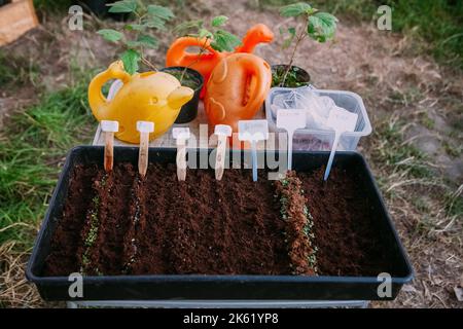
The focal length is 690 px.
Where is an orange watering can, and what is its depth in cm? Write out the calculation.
Location: (211, 53)
Opposite edges: (166, 62), (273, 35)
Size in the image = √((273 - 166)² + (62 - 35)²) = 110 px
Actual size ≈ 21.6 cm
Distance from the camera = focal length · actual size / size in the image = 690 · 21.6 / 110 = 135.5 cm
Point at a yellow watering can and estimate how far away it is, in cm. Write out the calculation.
Location: (138, 101)
Opposite edges: (88, 98), (190, 99)
Size in the image = √((190 - 88)² + (99 - 98)²) = 102 px
Actual size ≈ 17.9 cm
Distance from the camera = focal length · actual size / size in the image = 690 · 17.9 / 102 = 121.1 cm
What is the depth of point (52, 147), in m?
1.758
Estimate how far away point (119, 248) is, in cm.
105.9
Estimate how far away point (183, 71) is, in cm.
129.5
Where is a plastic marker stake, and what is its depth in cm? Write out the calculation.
Location: (339, 128)
Opposite edges: (325, 180), (345, 110)
Size in the image = √((345 - 325)² + (180 - 110)²) = 73 px
Actual size ≈ 12.4 cm
Distance from the camera = focal length · actual size / size in the image = 690 · 12.4 / 73 = 117.2 cm
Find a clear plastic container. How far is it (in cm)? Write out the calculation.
Location: (324, 135)
Opposite edges: (266, 119), (370, 124)
Size in the image = √((370 - 266)² + (124 - 119)²) = 104 px
Actual size ≈ 18.8 cm
Distance from the camera = focal length · actual size / size in the image = 690 · 18.8 / 104 = 124.7 cm
